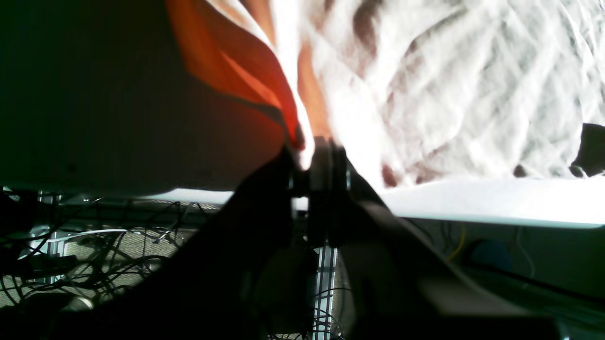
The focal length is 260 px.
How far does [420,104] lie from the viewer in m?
0.147

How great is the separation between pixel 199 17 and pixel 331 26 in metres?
0.066

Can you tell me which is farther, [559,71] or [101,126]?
[559,71]

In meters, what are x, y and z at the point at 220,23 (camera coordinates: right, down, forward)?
(-0.042, -0.073, 0.125)

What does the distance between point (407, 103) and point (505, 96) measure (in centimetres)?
7.3

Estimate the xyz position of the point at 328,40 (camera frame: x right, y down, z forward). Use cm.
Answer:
(1.1, -6.8, 13.2)

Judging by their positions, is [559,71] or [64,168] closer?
[64,168]

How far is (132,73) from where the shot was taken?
0.406 feet

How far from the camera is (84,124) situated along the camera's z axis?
0.120 metres

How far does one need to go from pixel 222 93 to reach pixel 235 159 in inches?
1.34

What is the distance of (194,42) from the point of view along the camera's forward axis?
0.126 m

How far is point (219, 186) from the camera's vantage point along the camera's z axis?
0.127 metres

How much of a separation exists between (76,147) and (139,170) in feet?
0.099

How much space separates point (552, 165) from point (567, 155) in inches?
0.55

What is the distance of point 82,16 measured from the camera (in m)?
0.122

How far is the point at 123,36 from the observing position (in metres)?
0.124

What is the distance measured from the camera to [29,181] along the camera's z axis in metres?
0.115

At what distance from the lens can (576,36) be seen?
169mm

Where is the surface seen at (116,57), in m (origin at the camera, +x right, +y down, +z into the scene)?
(-0.093, -0.056, 0.123)

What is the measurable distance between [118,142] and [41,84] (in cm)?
4.4
